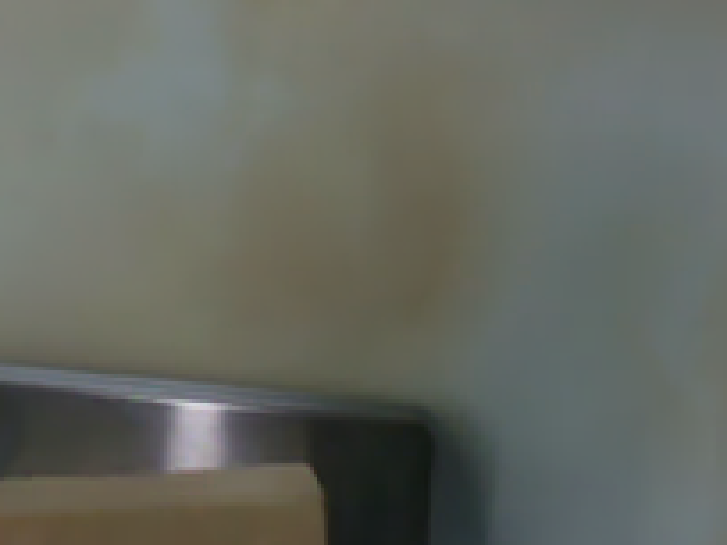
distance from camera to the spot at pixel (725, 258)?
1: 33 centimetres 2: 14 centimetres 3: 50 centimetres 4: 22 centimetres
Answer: 1
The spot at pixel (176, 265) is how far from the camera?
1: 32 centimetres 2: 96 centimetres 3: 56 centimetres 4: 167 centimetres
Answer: 1
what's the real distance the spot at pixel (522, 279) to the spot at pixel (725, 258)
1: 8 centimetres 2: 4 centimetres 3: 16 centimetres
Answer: 2
